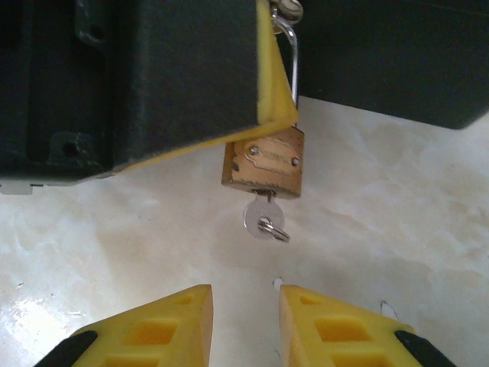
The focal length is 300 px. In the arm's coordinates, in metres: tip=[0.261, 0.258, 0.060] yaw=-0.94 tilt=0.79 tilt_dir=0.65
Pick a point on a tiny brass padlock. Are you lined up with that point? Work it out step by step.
Tiny brass padlock: at (267, 162)
Where the gripper would land if lowered straight down: (247, 297)
Gap right in the picture ≈ 0.007 m
Gap up in the picture ≈ 0.045 m
Picture right, in the arm's axes = (cos(yaw), sin(yaw)) = (cos(-0.94), sin(-0.94)) = (0.590, -0.808)
Picture up, in the arm's axes = (-sin(yaw), cos(yaw)) = (0.808, 0.590)
Move = gap right × picture right + gap up × picture up = 0.007 × (0.590, -0.808) + 0.045 × (0.808, 0.590) = (0.040, 0.021) m
Goal = tip + move = (0.261, 0.258) + (0.040, 0.021) = (0.301, 0.279) m
Length of the move = √(0.040² + 0.021²) = 0.045 m
Lined up (within 0.02 m)? 0.045 ≥ 0.02, so no
